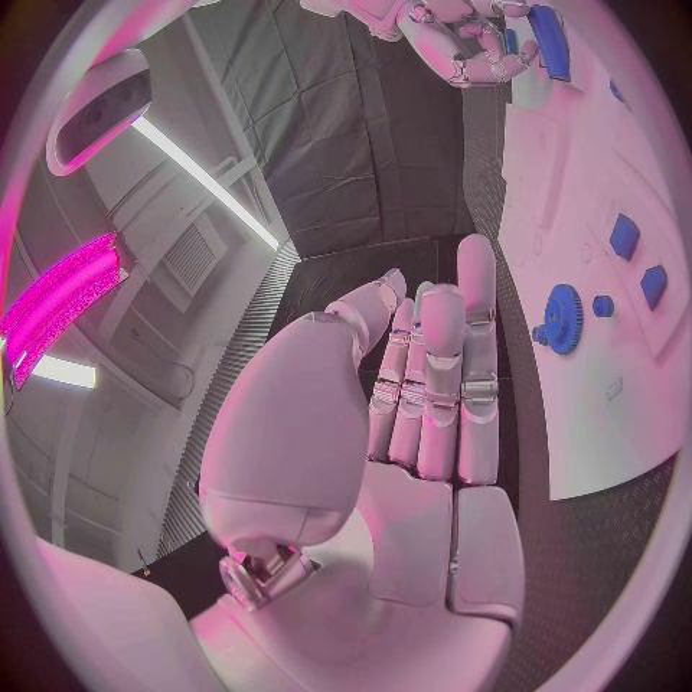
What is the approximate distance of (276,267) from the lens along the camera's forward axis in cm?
172.0

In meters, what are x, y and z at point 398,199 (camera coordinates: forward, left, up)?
(1.031, -0.295, 0.710)

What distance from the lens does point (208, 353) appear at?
1.394 metres

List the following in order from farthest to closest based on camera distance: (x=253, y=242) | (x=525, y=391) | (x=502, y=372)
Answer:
(x=253, y=242)
(x=502, y=372)
(x=525, y=391)

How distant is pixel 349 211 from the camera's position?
1164 mm

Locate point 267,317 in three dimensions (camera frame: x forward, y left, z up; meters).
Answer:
(1.376, 0.608, 0.176)

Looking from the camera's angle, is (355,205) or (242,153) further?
(242,153)

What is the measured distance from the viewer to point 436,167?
33.07 inches

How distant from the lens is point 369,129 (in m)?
0.808

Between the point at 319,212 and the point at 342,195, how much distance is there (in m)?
0.199

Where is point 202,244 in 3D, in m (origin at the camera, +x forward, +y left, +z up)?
(1.428, 1.363, 0.767)

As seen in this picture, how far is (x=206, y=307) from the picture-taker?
1.459 m

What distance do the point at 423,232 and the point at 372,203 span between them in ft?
1.144

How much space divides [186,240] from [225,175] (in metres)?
0.751

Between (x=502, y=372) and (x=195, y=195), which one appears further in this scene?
(x=195, y=195)

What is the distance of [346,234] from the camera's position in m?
1.279

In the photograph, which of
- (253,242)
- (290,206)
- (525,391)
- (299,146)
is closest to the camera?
(525,391)

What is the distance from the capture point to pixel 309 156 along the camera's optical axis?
979 mm

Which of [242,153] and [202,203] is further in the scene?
[242,153]

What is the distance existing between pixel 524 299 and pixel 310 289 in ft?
3.982

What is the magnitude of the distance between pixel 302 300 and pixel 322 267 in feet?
0.856

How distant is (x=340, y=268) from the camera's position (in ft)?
4.146

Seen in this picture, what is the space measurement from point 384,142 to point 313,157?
43.4 cm
